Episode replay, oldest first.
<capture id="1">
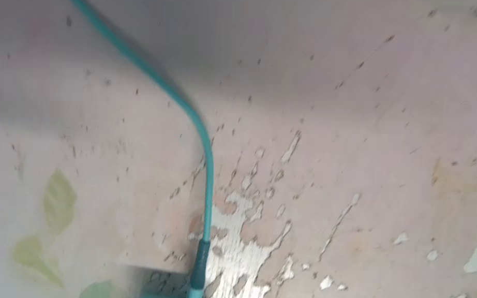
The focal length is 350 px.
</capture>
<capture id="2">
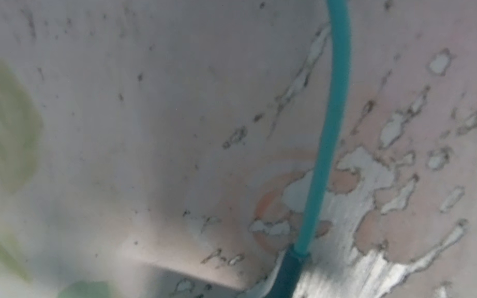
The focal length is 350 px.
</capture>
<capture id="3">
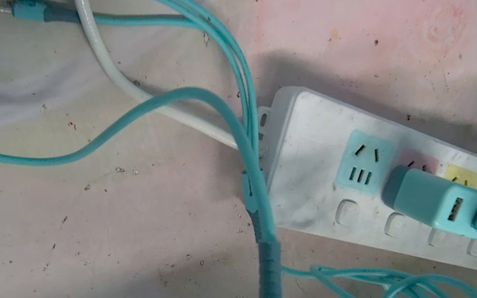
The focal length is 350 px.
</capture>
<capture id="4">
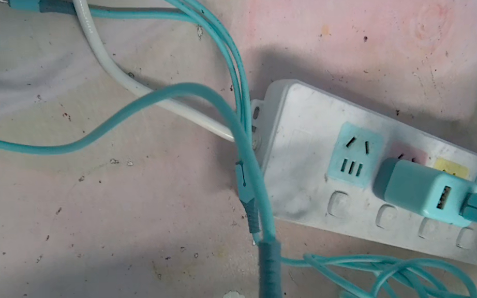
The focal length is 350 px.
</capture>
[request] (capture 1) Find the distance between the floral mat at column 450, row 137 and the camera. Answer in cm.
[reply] around 18.4 centimeters
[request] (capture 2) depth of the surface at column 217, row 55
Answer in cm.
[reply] around 8.0 centimeters
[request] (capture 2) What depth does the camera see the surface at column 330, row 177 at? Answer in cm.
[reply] around 8.6 centimeters
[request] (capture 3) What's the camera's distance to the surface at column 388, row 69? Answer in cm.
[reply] around 24.6 centimeters
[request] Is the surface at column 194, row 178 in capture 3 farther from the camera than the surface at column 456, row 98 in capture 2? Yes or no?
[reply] yes
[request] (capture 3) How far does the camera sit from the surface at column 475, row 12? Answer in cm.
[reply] around 26.1 centimeters
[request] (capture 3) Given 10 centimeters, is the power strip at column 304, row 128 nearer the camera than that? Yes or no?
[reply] no
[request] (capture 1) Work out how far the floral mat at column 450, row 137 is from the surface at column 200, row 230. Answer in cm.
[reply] around 13.8 centimeters
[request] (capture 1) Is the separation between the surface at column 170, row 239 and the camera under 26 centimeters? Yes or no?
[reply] yes
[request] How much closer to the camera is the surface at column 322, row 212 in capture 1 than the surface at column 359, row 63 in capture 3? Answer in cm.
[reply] 5.5 centimeters
